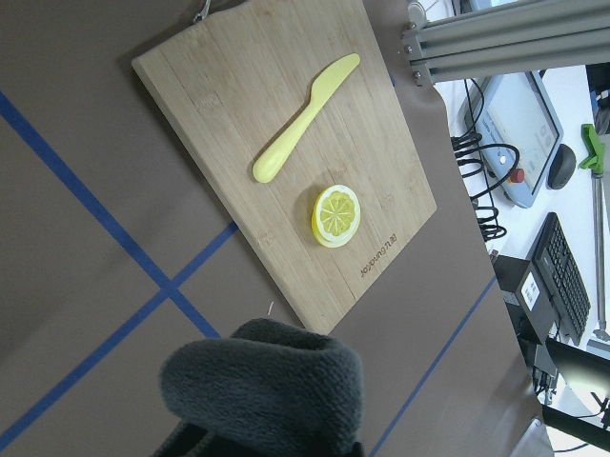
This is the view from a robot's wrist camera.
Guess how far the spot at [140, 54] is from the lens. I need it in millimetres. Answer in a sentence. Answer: Measured from the camera, the spot at [140, 54] is 335 mm away.
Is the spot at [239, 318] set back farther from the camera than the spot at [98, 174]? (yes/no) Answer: Yes
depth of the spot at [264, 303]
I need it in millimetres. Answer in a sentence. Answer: Seen from the camera, the spot at [264, 303] lies at a depth of 444 mm.
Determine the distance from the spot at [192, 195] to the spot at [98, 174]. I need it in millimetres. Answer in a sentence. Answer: As the crow flies, the spot at [192, 195] to the spot at [98, 174] is 76 mm.
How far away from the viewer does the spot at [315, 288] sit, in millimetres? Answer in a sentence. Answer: The spot at [315, 288] has a depth from the camera of 464 mm.
